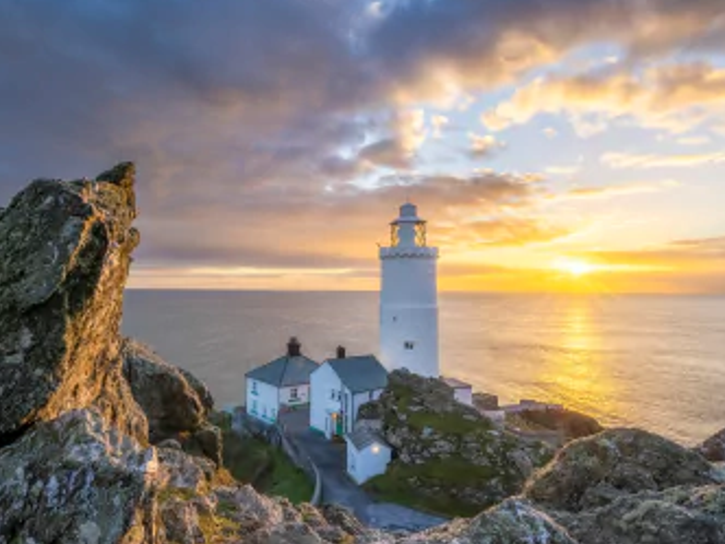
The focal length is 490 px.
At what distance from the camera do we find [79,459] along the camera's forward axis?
727 cm

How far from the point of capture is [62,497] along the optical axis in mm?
6936

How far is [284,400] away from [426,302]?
18.7 m

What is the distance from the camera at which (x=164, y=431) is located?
21.3m

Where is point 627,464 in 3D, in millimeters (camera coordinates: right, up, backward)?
(4516, -3445, -9404)

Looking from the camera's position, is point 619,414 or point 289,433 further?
point 619,414

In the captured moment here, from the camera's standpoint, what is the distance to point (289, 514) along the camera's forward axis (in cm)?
1475

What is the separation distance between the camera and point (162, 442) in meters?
19.2

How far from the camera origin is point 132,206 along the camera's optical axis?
1312 cm

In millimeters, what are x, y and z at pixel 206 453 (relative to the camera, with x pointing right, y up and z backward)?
(-7872, -9042, -23015)

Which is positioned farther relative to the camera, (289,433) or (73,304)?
(289,433)

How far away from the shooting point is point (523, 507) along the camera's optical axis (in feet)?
20.1

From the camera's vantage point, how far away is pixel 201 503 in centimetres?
1214

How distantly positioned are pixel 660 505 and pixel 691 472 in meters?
2.95

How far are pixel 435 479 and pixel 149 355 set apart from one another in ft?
72.4

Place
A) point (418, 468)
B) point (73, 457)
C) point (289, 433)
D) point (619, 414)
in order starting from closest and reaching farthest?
point (73, 457), point (418, 468), point (289, 433), point (619, 414)

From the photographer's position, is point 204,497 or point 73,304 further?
point 204,497

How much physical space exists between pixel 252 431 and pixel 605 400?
5573cm

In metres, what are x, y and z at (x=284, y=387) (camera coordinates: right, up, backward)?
(-9.14, -13.13, -53.58)

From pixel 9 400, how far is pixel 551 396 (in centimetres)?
8373

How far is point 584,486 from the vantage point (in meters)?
9.21

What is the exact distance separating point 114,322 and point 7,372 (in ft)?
12.0

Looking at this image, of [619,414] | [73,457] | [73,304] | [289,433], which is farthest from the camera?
[619,414]
